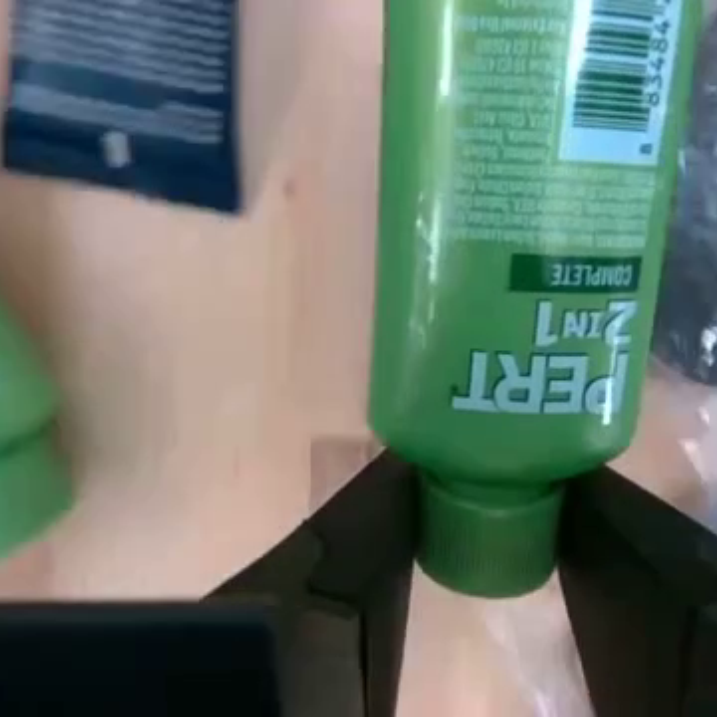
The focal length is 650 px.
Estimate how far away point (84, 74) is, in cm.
11.3
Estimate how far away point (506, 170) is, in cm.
7.2
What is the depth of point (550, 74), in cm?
6.9
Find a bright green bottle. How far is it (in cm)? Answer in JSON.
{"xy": [520, 239], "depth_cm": 7.4}
